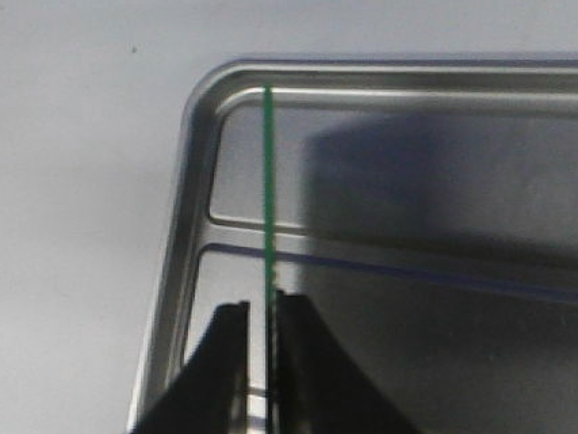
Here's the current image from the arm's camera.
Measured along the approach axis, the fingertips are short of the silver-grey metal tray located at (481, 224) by 56mm.
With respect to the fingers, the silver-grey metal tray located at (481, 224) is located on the right.
